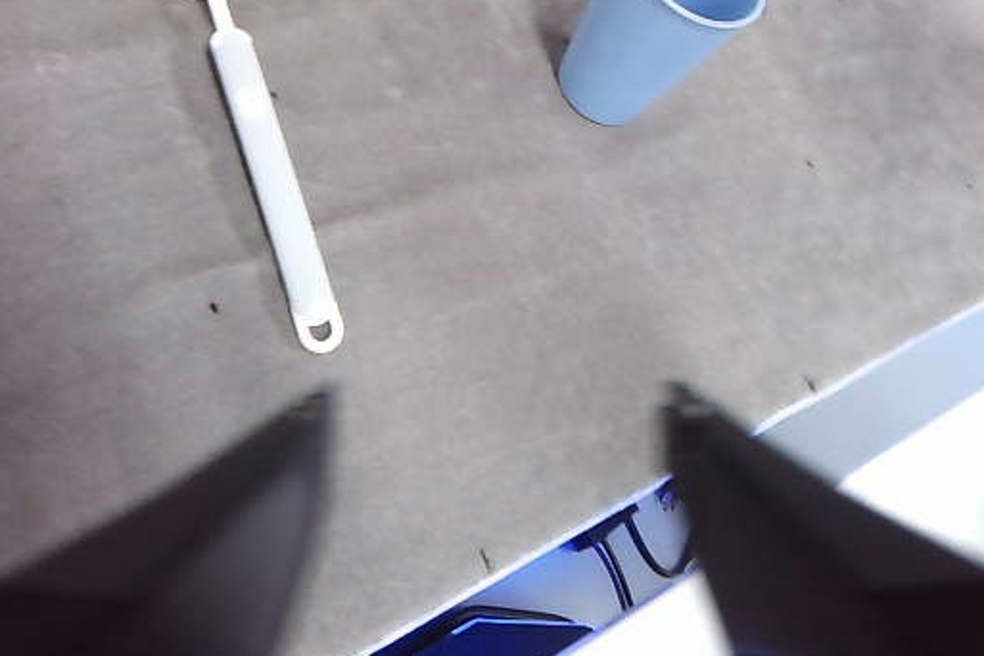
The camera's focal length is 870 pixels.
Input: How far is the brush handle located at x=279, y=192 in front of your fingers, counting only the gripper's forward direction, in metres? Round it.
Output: 0.27 metres
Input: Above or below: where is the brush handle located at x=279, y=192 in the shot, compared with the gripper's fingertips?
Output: above
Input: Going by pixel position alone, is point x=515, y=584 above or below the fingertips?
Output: below
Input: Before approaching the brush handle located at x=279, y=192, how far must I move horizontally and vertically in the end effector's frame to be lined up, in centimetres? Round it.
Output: 10 centimetres to the left, 5 centimetres down
